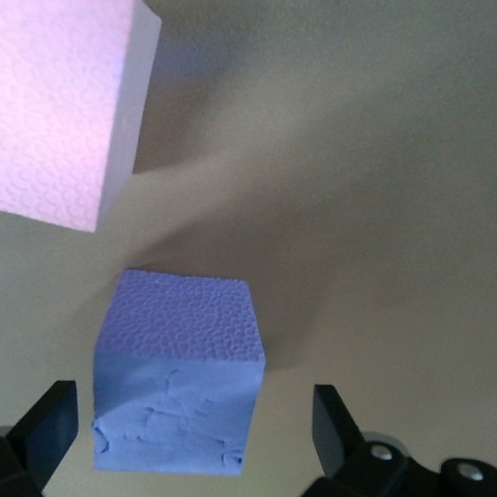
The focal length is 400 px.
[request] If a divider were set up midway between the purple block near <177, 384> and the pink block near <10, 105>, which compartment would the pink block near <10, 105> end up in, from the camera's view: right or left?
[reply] left
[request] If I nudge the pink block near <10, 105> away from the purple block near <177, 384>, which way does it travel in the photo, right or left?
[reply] left
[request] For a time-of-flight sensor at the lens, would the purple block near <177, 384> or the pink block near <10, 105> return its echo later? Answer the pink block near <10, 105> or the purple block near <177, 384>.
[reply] the purple block
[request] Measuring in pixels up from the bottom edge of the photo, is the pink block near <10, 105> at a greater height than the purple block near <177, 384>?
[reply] yes
